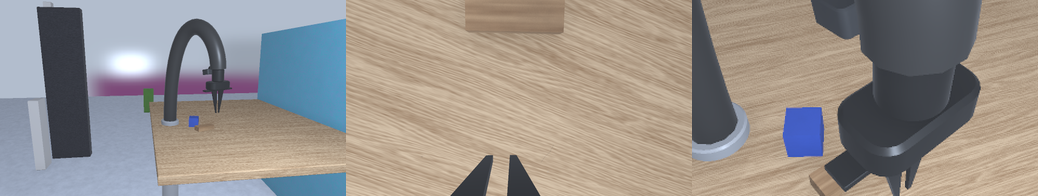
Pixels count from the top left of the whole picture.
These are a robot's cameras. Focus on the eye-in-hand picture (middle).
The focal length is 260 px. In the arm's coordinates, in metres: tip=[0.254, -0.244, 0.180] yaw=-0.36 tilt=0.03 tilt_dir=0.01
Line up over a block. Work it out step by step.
Block: at (515, 16)
Spot straight below the gripper: (504, 118)
Gap right in the picture ~ 0.011 m
Gap up in the picture ~ 0.097 m
Picture right, in the arm's axes = (cos(yaw), sin(yaw)) = (cos(-0.36), sin(-0.36)) = (0.936, -0.352)
Picture up, in the arm's axes = (-sin(yaw), cos(yaw)) = (0.352, 0.936)
Move = gap right * picture right + gap up * picture up = 0.011 * (0.936, -0.352) + 0.097 * (0.352, 0.936) = (0.044, 0.087) m
Goal = tip + move = (0.254, -0.244) + (0.044, 0.087) = (0.298, -0.157) m
Distance to move = sqrt(0.044**2 + 0.087**2) = 0.097 m
Lined up already (within 0.02 m)? 0.097 >= 0.02, so no
